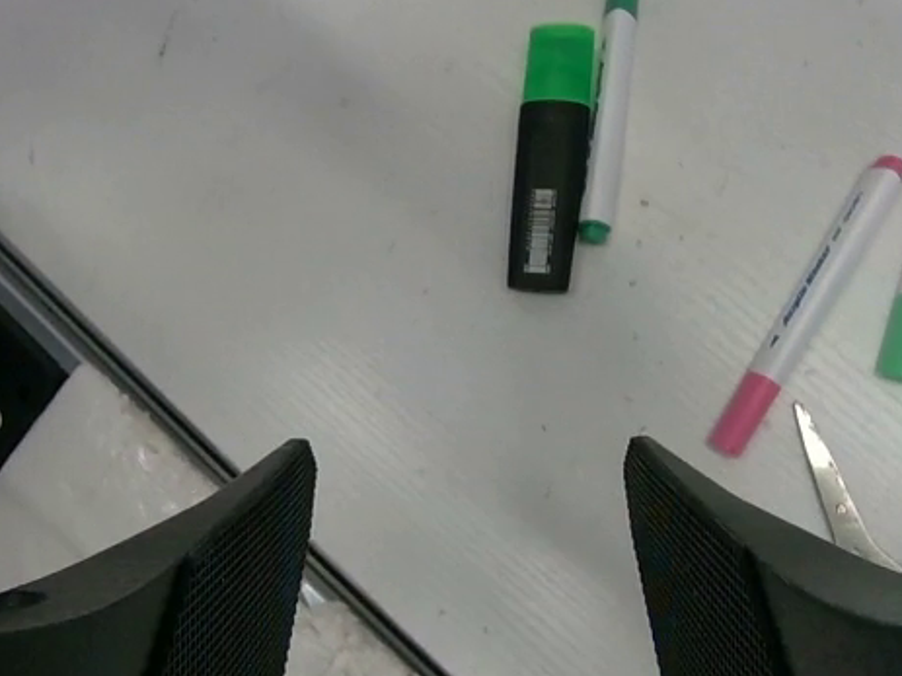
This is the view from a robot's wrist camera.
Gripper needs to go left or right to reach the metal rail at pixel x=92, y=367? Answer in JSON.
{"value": "left"}

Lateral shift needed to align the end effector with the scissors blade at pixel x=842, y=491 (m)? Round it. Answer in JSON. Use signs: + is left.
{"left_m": -0.13}

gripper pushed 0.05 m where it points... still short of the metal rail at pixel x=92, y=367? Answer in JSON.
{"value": true}

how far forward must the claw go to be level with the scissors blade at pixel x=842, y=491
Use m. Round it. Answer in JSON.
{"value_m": 0.05}

